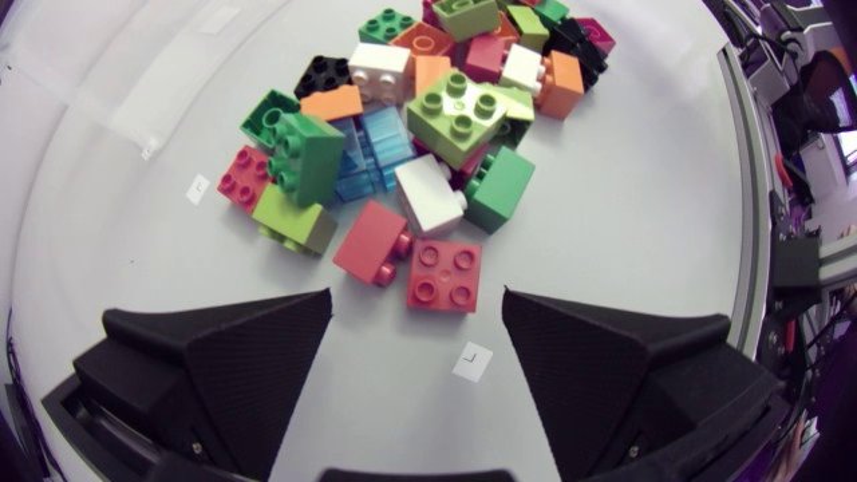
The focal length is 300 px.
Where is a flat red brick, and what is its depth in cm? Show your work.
Pixel: (446, 273)
Edges: (410, 272), (478, 279)
Size in pixels = √((478 - 410)² + (279 - 272)²) = 68 px
True size ≈ 3.1 cm
Distance = focal length × true size / size in pixels = 300 × 3.1 / 68 = 13.7 cm
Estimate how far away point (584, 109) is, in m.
0.182
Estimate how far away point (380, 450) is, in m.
0.128
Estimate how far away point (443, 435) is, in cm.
13.0
